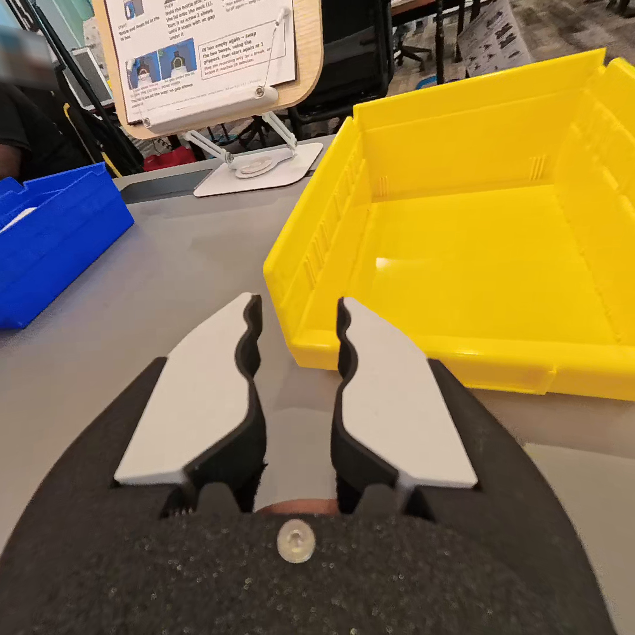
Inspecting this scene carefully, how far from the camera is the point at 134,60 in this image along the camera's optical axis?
45.2 cm

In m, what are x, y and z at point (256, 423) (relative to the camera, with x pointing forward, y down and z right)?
(0.075, 0.026, -0.015)

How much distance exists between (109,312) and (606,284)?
47.9 cm

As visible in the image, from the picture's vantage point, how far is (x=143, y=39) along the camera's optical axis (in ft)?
1.45

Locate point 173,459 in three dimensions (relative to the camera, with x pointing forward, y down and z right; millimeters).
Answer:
(62, 29, -30)

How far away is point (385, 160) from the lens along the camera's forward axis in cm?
37.1

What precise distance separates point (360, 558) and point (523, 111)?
402 mm

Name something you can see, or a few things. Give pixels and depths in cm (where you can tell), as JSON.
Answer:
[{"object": "white stand", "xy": [258, 171], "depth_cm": 56.3}, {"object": "white bottle", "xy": [18, 216]}, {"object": "blue bin", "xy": [28, 250], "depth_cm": 39.3}, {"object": "yellow bin", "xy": [492, 258], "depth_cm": 28.5}]

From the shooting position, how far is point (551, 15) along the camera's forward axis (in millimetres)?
3509

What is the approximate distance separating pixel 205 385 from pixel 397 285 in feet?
0.78

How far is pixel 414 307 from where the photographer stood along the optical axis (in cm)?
26.7

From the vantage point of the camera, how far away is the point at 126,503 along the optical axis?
0.05m

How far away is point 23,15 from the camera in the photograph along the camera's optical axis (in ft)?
2.83

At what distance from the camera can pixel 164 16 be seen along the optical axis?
16.68 inches

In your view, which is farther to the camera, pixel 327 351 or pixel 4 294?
pixel 4 294

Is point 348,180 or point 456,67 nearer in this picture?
point 348,180

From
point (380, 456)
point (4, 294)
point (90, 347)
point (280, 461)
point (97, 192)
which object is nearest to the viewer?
point (380, 456)

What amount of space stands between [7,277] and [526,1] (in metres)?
6.45
